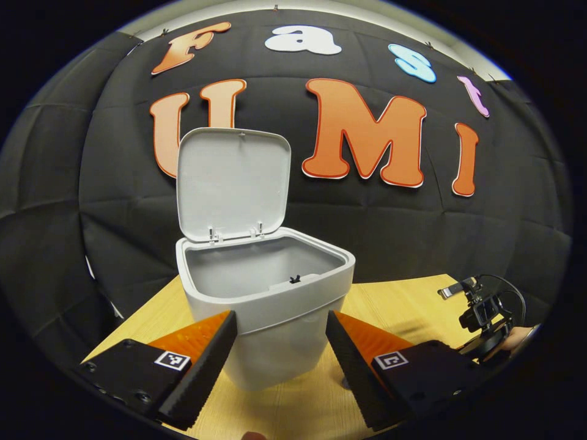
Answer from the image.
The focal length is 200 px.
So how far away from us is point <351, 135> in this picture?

0.444 m

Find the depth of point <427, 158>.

0.463 m

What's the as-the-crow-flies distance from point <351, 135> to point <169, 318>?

0.714 m

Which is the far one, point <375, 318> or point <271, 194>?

point <375, 318>

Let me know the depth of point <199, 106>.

0.419 m

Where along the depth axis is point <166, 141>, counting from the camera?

0.445 m

